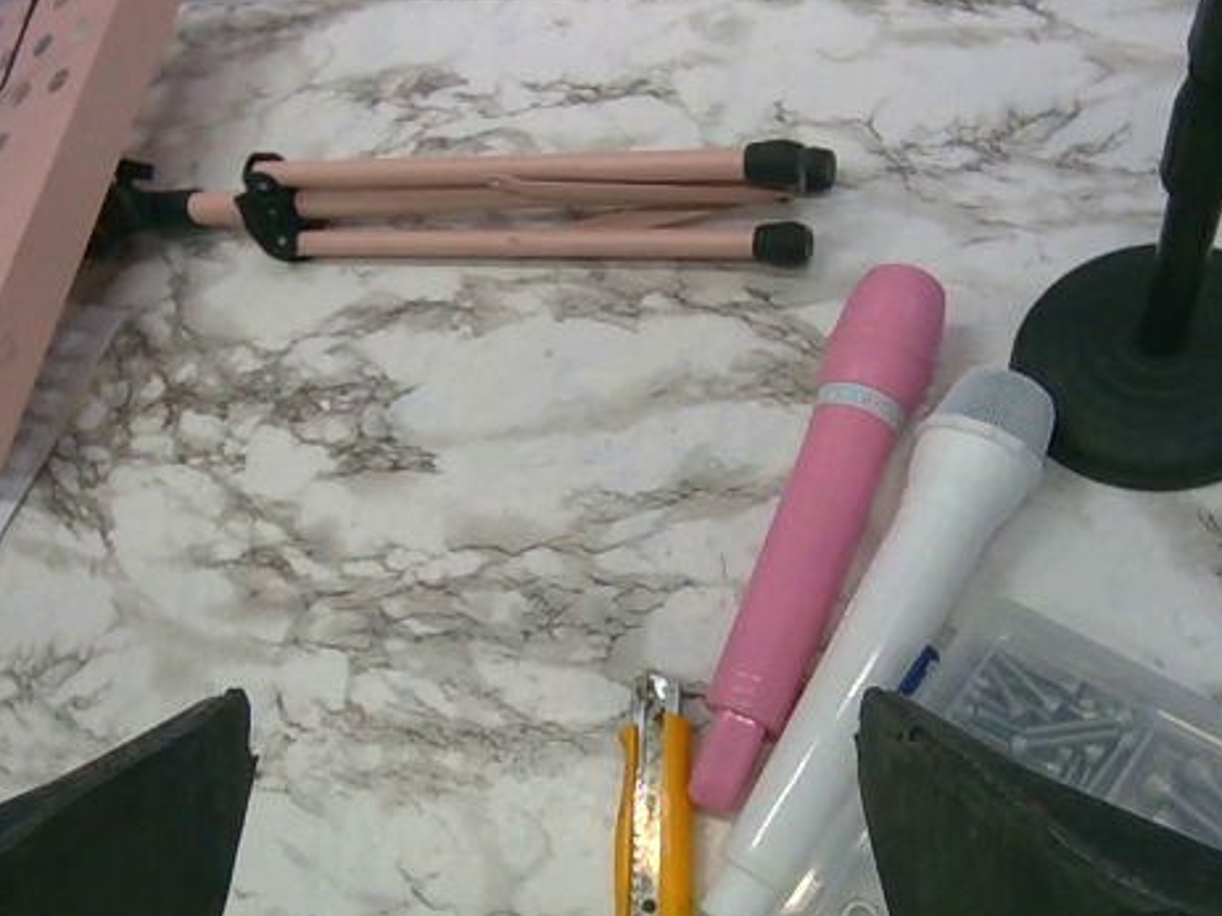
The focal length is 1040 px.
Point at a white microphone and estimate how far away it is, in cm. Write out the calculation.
Pixel: (980, 452)
Endpoints: (707, 915), (1024, 378)
Size in the image = √((1024 − 707)² + (915 − 378)²) = 624 px
Physical size ≈ 23.1 cm
Distance = focal length × physical size / size in the image = 1040 × 23.1 / 624 = 38.5 cm
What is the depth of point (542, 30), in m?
0.634
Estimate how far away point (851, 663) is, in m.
0.378
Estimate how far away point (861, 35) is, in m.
0.545
